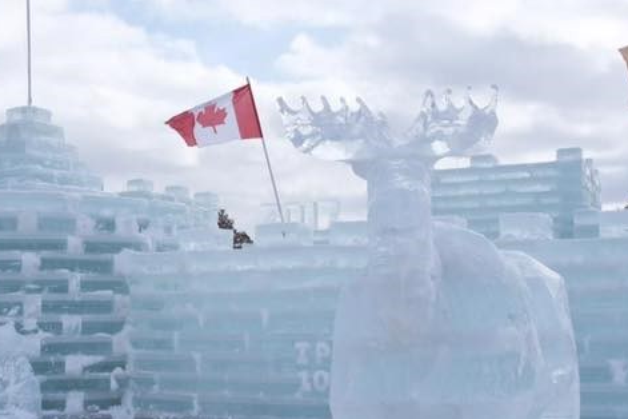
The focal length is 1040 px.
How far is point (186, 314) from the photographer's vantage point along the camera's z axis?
1351 cm

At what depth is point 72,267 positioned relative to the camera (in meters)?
13.5

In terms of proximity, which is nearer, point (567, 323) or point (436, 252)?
point (436, 252)

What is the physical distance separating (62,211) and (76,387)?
7.63 ft

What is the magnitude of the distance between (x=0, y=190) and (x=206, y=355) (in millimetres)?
3569

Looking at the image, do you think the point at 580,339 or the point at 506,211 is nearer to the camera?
the point at 580,339

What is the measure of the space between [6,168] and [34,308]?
271 centimetres

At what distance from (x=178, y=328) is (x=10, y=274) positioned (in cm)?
230

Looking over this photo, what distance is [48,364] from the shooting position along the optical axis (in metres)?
13.1

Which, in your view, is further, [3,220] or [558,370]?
[3,220]

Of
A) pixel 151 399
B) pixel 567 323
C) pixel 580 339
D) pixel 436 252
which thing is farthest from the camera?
pixel 151 399

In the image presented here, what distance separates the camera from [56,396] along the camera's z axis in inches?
515

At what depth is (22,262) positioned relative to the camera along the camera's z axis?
43.0 feet

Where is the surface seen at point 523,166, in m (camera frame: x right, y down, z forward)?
(2.96, -0.61, 15.28)

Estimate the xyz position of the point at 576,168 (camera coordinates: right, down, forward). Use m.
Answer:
(3.64, -0.56, 15.08)

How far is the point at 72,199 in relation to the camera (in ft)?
44.7

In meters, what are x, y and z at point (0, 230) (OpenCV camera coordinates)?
(-4.09, 0.27, 13.28)

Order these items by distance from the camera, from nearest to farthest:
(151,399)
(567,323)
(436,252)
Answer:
(436,252) < (567,323) < (151,399)

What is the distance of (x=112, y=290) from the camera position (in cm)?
1385

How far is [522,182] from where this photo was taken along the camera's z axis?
15231mm

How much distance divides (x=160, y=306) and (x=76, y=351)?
4.18 feet

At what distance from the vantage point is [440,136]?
527 cm

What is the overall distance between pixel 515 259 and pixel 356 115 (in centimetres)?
155
